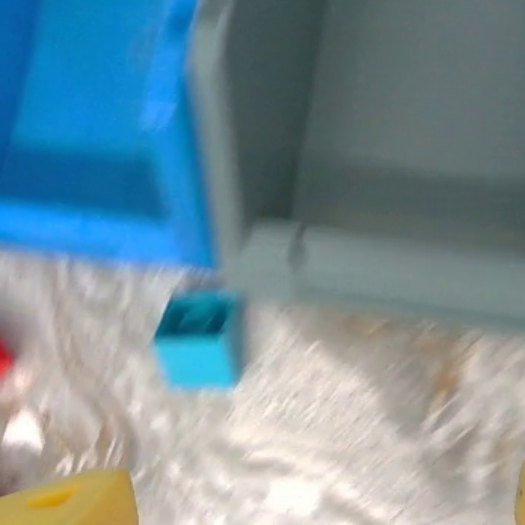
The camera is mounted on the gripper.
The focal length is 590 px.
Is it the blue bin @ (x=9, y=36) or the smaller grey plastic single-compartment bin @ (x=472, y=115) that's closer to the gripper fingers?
the smaller grey plastic single-compartment bin
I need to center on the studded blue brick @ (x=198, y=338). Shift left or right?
left
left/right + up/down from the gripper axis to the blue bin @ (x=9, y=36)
left 153 mm; up 52 mm
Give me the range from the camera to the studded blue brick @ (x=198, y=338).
around 245 mm
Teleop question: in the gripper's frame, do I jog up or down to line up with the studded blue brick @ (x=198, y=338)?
down
